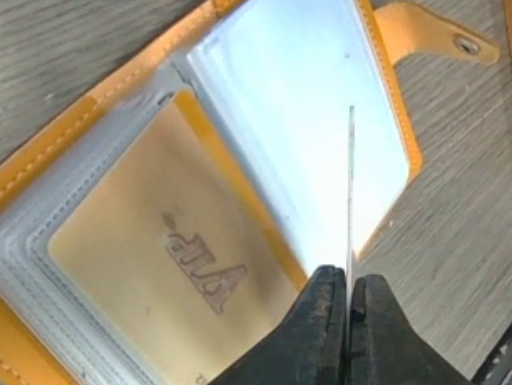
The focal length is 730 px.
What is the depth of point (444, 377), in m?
0.085
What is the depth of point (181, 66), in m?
0.180
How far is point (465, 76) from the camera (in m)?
0.315
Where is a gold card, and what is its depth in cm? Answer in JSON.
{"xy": [166, 246], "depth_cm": 17.7}
